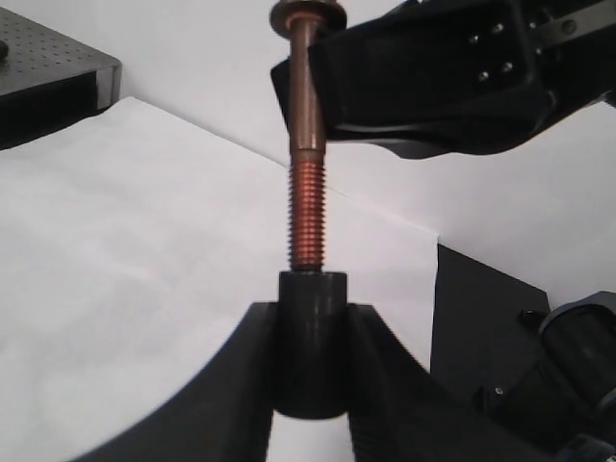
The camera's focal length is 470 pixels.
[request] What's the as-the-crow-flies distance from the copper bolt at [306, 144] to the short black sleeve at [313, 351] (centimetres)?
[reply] Best guess: 5.0 cm.
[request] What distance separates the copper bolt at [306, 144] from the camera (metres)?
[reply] About 0.119 m from the camera.
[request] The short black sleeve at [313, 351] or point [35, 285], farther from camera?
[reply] Point [35, 285] is deeper.
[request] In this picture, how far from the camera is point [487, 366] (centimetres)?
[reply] 55.9 cm or so.
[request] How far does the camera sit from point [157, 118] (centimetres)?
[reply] Point [157, 118] sits about 77.2 cm away.
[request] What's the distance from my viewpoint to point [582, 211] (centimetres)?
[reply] 65.9 cm or so.
